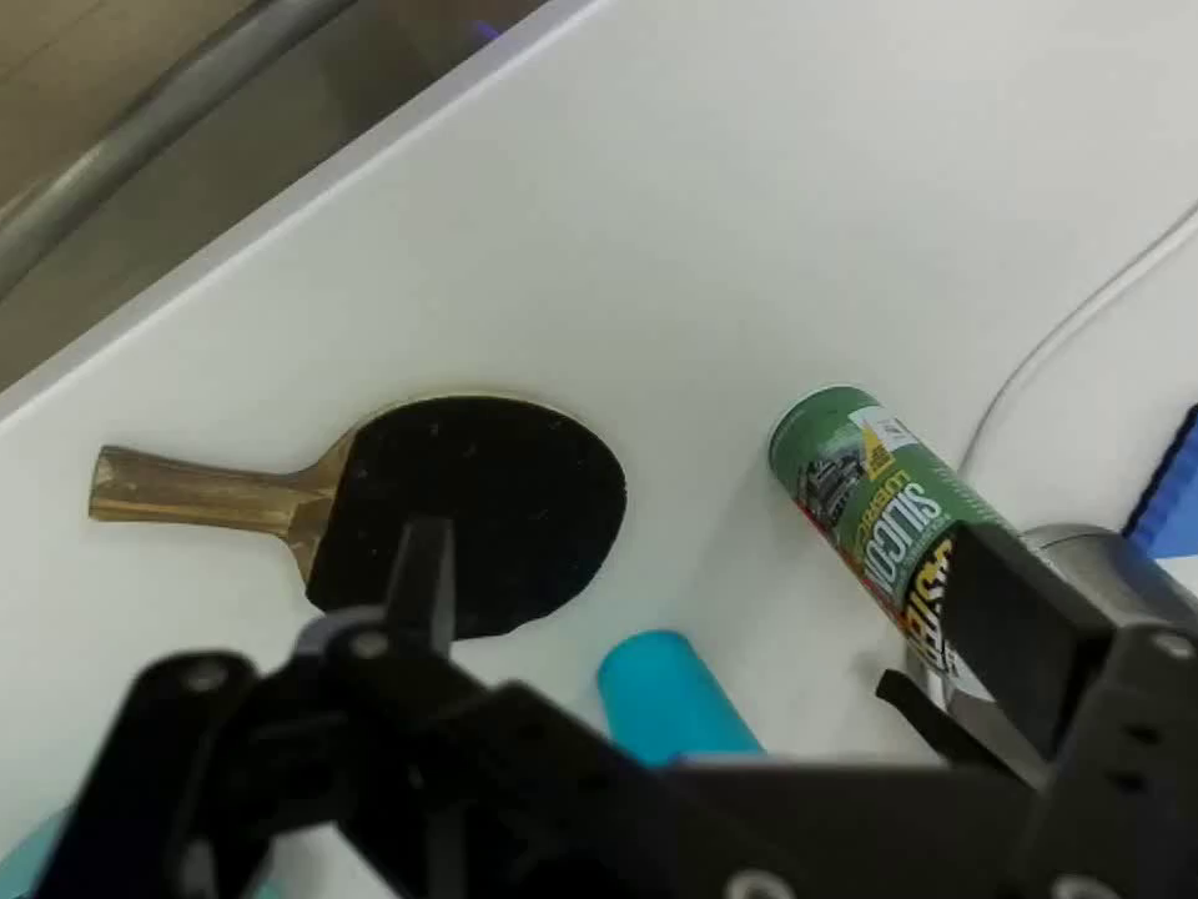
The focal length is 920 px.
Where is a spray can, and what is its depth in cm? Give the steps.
Position in the image: (886, 501)
Edge pixels: (858, 576), (968, 487)
Span in pixels = sqrt((968 - 858)^2 + (576 - 487)^2) = 141 px
Real span ≈ 6.2 cm
Distance from the camera = focal length * real span / span in pixels = 920 * 6.2 / 141 = 40.5 cm
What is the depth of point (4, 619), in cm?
43.4
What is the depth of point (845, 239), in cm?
42.9
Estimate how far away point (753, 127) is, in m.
0.39
